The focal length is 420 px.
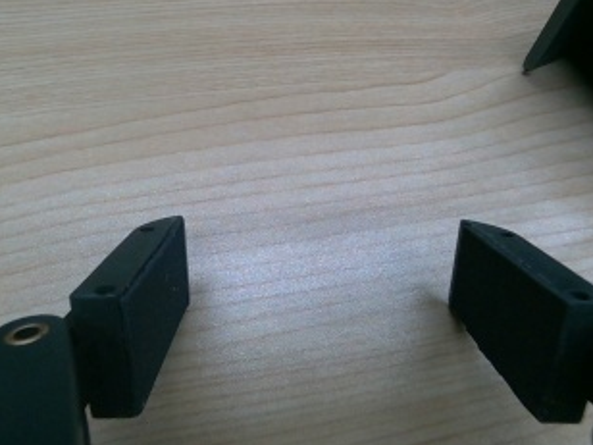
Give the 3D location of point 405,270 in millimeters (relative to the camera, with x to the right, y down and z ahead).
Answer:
(30, 13, 116)

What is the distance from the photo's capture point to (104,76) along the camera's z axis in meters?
0.146

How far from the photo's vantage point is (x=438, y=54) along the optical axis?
0.520 ft

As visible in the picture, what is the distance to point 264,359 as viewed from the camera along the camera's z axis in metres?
0.102

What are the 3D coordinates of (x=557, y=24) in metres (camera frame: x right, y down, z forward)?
(0.087, -0.066, 0.141)

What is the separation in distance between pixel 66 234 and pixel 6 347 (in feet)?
0.209

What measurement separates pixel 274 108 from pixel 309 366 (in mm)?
85

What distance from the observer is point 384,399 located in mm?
99

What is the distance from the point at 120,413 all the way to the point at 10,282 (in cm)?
6.4

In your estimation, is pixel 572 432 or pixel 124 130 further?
pixel 124 130

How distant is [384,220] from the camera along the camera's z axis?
0.404 feet

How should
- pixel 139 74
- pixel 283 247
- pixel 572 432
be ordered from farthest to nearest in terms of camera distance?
pixel 139 74 > pixel 283 247 > pixel 572 432

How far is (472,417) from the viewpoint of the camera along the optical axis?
98 mm

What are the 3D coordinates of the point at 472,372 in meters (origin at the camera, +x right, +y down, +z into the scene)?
(0.043, 0.037, 0.103)

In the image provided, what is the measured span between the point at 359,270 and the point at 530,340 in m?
0.051

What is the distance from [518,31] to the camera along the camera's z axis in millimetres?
167

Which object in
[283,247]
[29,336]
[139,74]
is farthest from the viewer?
[139,74]

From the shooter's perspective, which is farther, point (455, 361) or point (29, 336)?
point (455, 361)

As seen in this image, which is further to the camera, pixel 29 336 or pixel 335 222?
pixel 335 222

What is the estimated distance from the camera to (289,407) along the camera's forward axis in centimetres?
9.7

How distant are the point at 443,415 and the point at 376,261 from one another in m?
0.041

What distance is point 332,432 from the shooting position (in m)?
0.095

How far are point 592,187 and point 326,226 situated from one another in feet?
0.276
